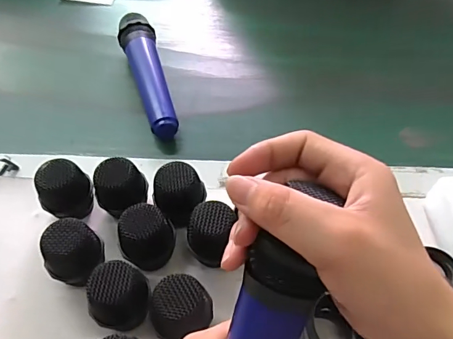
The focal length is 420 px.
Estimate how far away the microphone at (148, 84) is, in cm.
51.9
